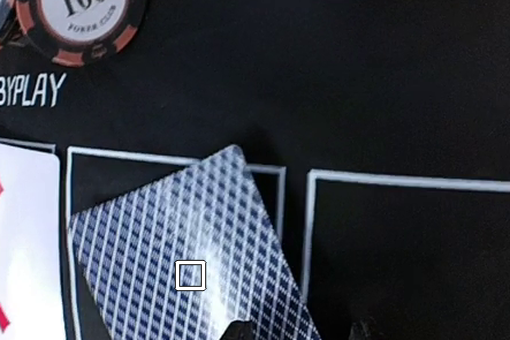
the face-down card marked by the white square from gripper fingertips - 33 millimeters
